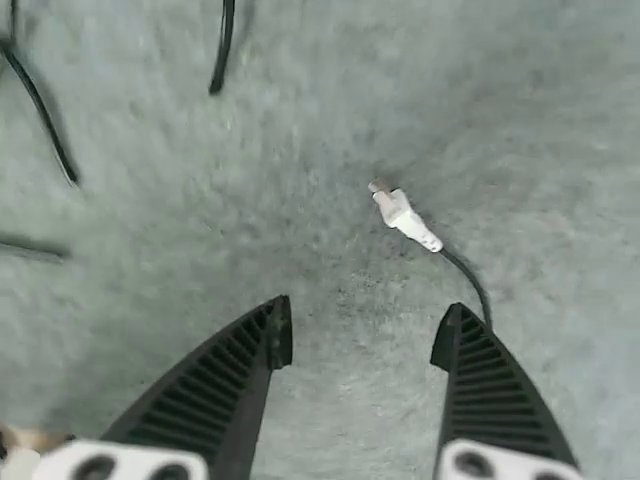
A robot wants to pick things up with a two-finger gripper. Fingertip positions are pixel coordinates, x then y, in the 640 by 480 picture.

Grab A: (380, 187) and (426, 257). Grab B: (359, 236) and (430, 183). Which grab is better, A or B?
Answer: B

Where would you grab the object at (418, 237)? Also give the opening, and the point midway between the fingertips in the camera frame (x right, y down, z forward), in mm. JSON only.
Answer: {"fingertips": [[378, 247], [432, 202]], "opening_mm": 39, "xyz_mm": [42, -9, 252]}

